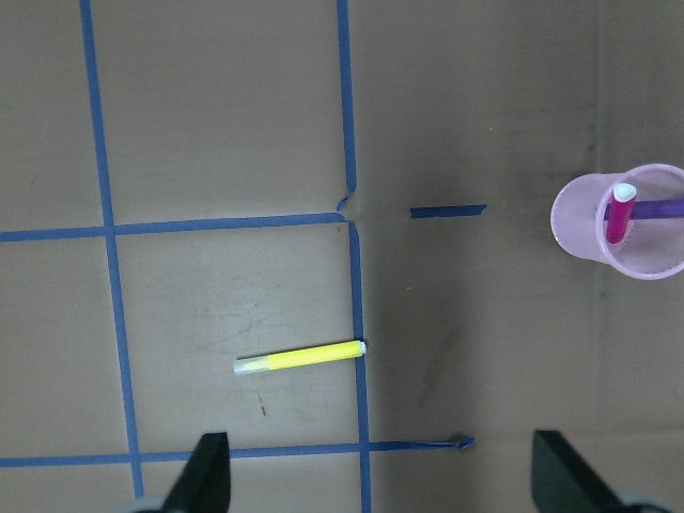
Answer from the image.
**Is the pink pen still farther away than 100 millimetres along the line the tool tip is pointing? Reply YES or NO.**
YES

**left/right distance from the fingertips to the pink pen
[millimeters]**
196 millimetres right

